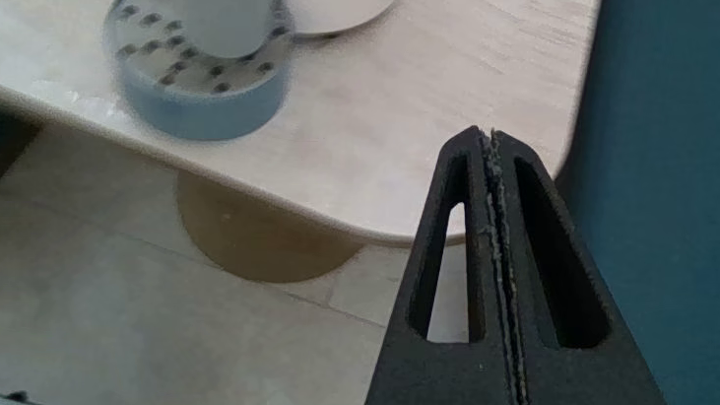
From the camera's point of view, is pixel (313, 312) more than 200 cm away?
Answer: Nope
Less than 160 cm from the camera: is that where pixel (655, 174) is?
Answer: Yep
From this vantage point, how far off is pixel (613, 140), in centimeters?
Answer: I'd say 92.5 cm.
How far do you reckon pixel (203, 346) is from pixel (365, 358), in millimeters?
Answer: Estimated: 277 mm.
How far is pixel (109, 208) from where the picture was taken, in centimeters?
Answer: Pixel (109, 208) sits about 121.4 cm away.
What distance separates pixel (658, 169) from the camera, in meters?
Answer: Looks like 0.907 m.
